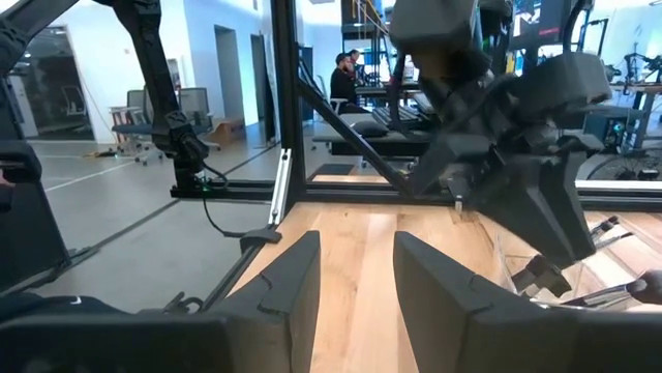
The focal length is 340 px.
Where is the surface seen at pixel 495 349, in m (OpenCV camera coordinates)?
(0.027, 0.026, 0.054)

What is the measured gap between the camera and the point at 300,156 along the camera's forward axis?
0.647 meters

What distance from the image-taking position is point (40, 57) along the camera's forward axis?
4.378 metres

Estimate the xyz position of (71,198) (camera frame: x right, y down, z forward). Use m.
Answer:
(-2.495, 0.095, 3.242)

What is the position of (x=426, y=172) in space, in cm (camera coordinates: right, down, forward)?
(6.8, -1.1, 23.3)

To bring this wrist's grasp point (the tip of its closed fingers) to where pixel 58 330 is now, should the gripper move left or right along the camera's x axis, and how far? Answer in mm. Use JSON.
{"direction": "left", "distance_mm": 38}

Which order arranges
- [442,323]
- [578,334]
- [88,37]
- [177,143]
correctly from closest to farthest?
1. [578,334]
2. [442,323]
3. [177,143]
4. [88,37]

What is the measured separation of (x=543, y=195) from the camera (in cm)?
25.7

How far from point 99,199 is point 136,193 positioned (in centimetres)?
30.9

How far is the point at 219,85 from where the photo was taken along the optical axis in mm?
5286

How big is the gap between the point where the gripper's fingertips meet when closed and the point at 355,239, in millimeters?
407

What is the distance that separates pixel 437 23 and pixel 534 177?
0.127 meters

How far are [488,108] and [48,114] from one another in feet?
19.431

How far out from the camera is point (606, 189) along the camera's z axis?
0.630 meters

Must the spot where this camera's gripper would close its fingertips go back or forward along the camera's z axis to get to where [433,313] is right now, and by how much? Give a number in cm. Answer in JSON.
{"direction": "back", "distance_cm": 3.3}

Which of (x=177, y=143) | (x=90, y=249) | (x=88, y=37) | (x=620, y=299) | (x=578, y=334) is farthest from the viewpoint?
(x=88, y=37)

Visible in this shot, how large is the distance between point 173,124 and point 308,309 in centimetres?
68.6

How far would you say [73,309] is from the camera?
0.557 m

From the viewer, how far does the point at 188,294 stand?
1.180 feet

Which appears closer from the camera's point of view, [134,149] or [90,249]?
[90,249]

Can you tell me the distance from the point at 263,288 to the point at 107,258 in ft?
8.312

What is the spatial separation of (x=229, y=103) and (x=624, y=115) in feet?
17.237

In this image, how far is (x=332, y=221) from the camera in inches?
22.69

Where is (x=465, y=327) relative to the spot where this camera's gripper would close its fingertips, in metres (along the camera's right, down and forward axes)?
(0.015, 0.008, -0.046)

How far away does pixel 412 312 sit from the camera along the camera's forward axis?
89mm

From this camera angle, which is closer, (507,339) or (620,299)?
(507,339)
